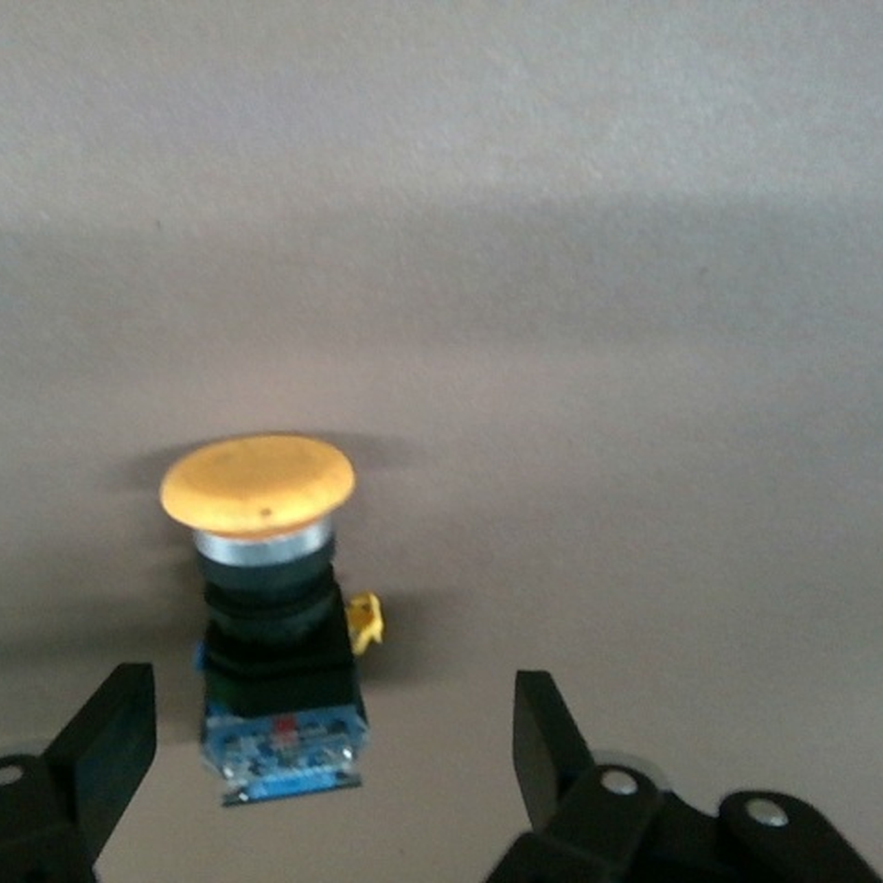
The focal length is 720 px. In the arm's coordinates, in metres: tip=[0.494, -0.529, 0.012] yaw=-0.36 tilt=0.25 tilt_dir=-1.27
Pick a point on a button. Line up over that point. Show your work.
Button: pixel (265, 580)
Where the gripper would land: (334, 718)
Error right in the picture ≈ -0.013 m
Error up in the picture ≈ 0.041 m
Picture right, in the arm's axes = (cos(yaw), sin(yaw)) = (cos(-0.36), sin(-0.36)) = (0.936, -0.352)
Picture up, in the arm's axes = (-sin(yaw), cos(yaw)) = (0.352, 0.936)
Move = error right × picture right + error up × picture up = -0.013 × (0.936, -0.352) + 0.041 × (0.352, 0.936) = (0.002, 0.043) m
Target = tip + move = (0.494, -0.529) + (0.002, 0.043) = (0.496, -0.486) m
Length of the move = √(0.002² + 0.043²) = 0.043 m
Already lined up (within 0.02 m)? 0.043 ≥ 0.02, so no
